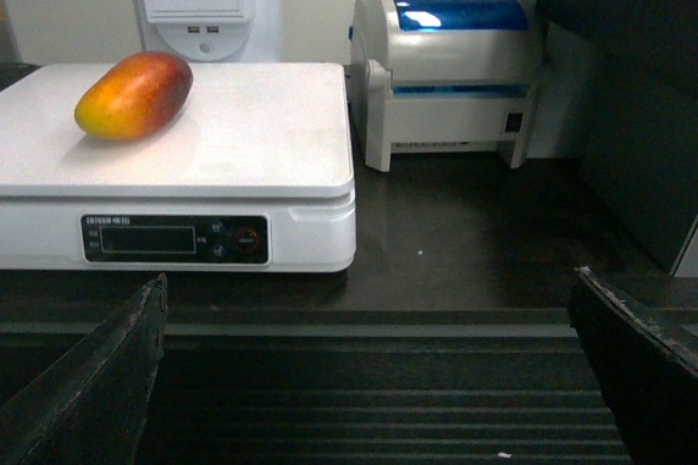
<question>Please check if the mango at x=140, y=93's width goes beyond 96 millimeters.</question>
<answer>no</answer>
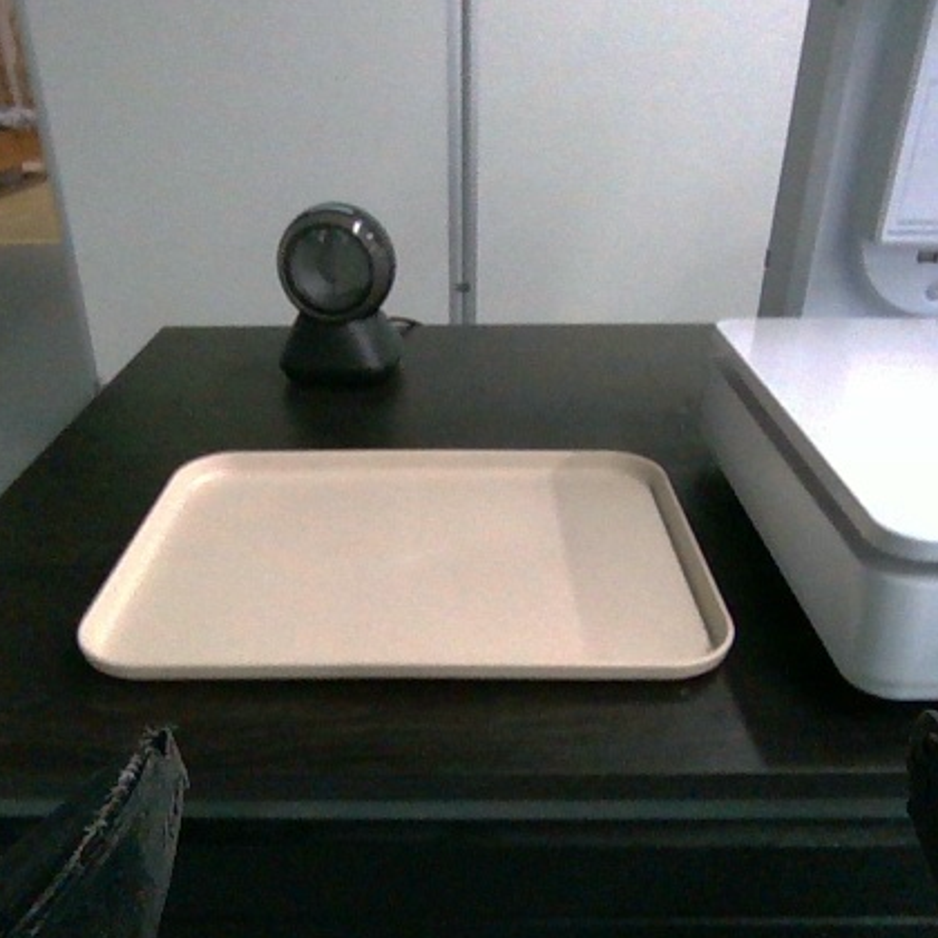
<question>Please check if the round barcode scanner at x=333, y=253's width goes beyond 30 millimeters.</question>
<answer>yes</answer>
